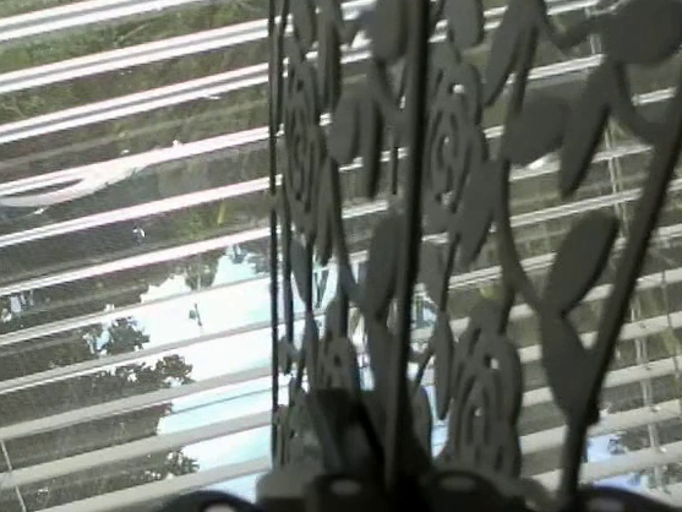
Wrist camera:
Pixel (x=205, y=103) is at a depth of 43.4 cm.
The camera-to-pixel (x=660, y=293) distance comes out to 51.8 cm.
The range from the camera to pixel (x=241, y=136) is 44.3 cm.
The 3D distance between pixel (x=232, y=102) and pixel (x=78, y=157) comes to 7.8 cm.
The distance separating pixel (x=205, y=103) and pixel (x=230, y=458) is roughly 18.1 cm.
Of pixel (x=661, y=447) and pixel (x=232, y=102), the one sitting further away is pixel (x=661, y=447).
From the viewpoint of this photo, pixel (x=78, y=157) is 42.1 cm away.
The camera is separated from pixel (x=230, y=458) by 46.1 cm.
